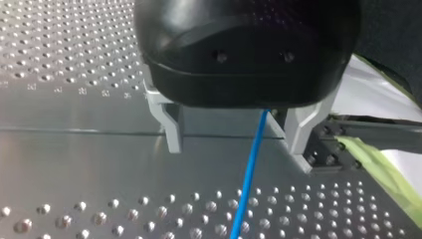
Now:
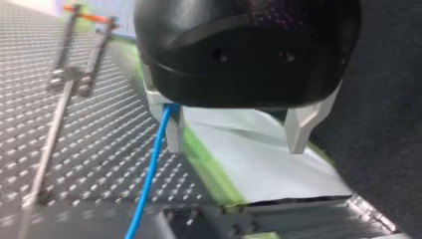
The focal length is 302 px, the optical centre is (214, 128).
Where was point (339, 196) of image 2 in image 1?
[417, 123]
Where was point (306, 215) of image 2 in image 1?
[385, 132]
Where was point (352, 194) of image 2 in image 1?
out of view
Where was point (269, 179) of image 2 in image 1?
[351, 100]
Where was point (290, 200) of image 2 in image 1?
[371, 118]
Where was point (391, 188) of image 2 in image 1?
out of view
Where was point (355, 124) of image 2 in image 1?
out of view
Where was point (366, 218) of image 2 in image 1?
out of view
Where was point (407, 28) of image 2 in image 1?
out of view
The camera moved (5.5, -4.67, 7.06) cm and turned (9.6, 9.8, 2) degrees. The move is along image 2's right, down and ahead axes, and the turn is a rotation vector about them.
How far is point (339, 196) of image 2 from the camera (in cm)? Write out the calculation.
In image 1: (417, 123)
Lens distortion: small
With the camera's turn undone = (417, 123) rotated by (-9.6, -9.8, -2) degrees = (351, 166)
Parallax in y = 166 - 196 = -30 px
Pixels from centre = 166 - 128 = 38 px
Depth = (focal length · move down - pixels from centre · move ahead) / parallax = (302 · (-4.67) - 38 · 7.06) / (-30) = (-1410.34 - 268.28) / (-30) = -1678.62 / (-30) = 56.0 cm
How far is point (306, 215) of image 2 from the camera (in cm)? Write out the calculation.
In image 1: (385, 132)
Lens distortion: small
With the camera's turn undone = (385, 132) rotated by (-9.6, -9.8, -2) degrees = (325, 176)
Parallax in y = 176 - 215 = -39 px
Pixels from centre = 176 - 128 = 48 px
Depth = (focal length · move down - pixels from centre · move ahead) / parallax = (302 · (-4.67) - 48 · 7.06) / (-39) = (-1410.34 - 338.88) / (-39) = -1749.22 / (-39) = 44.9 cm
